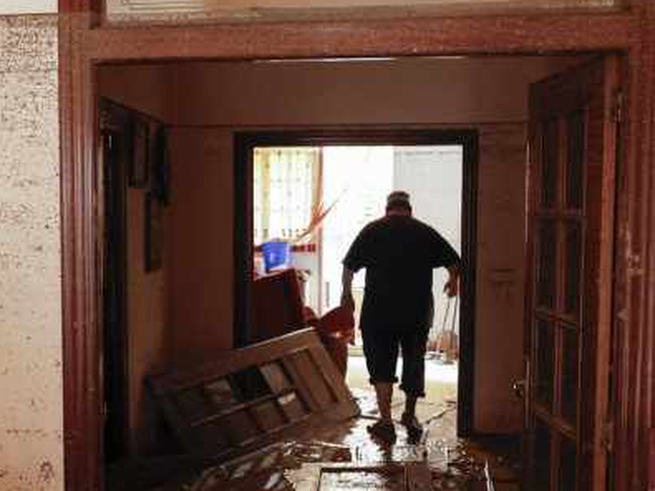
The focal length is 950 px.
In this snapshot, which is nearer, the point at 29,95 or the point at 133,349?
the point at 29,95

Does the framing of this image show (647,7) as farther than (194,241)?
No

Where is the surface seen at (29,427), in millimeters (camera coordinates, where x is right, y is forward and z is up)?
(-974, 3005, -593)

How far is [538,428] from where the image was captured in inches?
143

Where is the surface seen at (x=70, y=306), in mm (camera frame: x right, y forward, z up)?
(-820, 2963, -193)

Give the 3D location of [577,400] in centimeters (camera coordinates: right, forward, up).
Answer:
(80, 315, -50)

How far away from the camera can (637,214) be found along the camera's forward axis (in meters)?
2.89

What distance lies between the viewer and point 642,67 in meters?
2.87

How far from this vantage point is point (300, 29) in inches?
115

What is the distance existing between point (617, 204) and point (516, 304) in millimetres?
4149

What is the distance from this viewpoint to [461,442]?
696 centimetres

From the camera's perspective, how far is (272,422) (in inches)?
266

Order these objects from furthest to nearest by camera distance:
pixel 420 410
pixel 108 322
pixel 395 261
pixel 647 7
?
pixel 420 410, pixel 395 261, pixel 108 322, pixel 647 7

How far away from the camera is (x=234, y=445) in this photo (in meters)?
6.30

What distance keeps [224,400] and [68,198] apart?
12.4 feet

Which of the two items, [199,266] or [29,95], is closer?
[29,95]

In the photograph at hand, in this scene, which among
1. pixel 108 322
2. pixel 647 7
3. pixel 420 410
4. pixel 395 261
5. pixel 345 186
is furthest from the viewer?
pixel 345 186

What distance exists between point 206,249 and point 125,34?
447 cm

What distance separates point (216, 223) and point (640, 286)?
4.79 meters

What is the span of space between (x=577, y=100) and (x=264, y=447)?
3979 millimetres

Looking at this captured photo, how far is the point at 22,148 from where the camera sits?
2.95 m

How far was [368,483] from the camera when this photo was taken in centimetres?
512

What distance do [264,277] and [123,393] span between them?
2.61 metres
